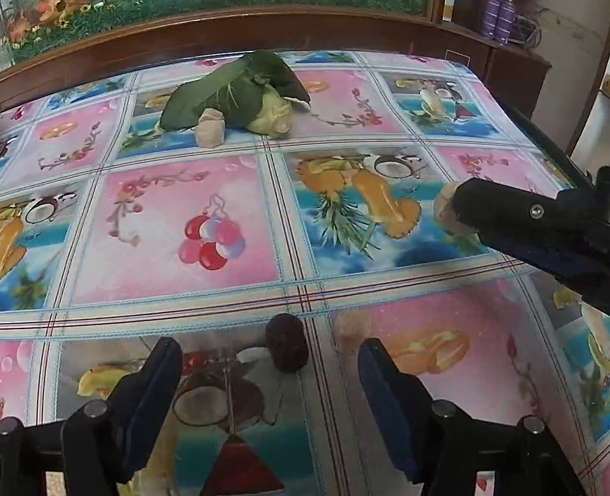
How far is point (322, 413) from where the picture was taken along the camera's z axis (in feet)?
0.43

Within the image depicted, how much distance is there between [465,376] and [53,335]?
222 millimetres

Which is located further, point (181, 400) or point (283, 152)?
point (283, 152)

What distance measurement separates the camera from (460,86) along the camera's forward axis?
37.5 cm

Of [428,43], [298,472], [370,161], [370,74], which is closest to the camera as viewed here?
[298,472]

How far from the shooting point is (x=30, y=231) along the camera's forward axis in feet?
0.62

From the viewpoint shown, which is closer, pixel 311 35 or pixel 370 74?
pixel 370 74

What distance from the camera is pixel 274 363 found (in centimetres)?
14.6

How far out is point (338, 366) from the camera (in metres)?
0.15

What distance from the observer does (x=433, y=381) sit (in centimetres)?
14.4

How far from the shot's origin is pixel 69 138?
0.917ft

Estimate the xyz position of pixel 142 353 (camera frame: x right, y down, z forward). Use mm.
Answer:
(-78, 52, 142)

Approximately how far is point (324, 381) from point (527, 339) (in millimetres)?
126

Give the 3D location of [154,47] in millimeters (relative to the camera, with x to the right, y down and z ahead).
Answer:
(-468, -657, 851)

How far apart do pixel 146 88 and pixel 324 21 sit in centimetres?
87.9

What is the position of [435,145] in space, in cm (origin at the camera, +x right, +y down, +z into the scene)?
(12.5, -9.6, 28.8)

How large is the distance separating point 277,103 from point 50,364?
24.7 centimetres

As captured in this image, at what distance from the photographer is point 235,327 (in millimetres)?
157

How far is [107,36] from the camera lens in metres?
0.77

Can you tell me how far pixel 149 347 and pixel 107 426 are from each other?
0.285 feet

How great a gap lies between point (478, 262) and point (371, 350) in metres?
0.13

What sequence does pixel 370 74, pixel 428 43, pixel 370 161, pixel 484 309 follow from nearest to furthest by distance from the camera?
pixel 484 309 < pixel 370 161 < pixel 370 74 < pixel 428 43

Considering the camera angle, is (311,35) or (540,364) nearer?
(540,364)
